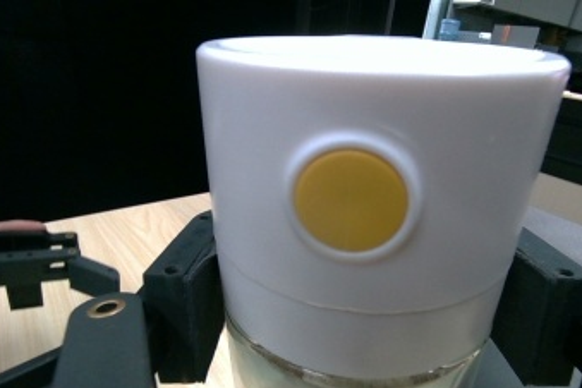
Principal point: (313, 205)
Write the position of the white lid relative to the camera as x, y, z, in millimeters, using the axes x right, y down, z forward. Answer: (10, -2, 54)
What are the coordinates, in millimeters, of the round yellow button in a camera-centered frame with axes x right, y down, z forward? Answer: (5, -1, 55)
